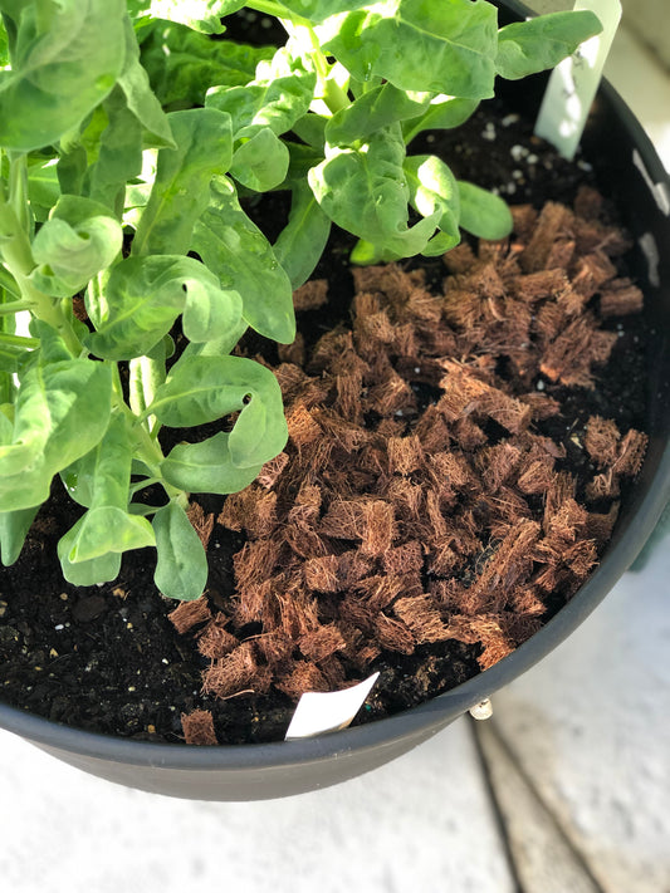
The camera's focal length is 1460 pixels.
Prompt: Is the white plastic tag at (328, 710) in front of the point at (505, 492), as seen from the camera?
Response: Yes.

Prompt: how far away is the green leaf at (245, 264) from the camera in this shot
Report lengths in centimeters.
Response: 59.3

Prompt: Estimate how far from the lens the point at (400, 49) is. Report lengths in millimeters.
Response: 566

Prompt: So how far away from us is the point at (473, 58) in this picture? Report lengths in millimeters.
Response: 559

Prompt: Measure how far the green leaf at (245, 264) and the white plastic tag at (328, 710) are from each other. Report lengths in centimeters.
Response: 18.3

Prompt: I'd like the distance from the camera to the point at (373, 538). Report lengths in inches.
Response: 25.9

